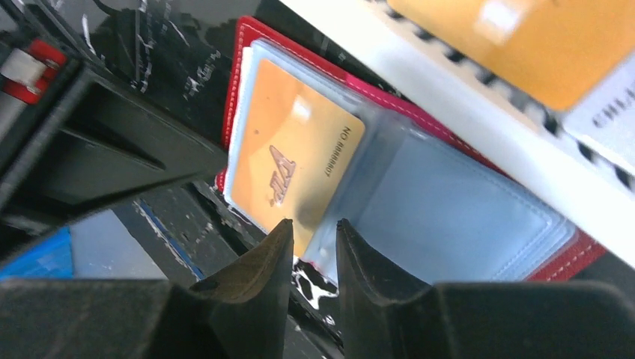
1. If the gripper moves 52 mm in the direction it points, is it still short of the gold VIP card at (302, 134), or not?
no
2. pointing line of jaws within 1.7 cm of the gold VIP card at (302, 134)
no
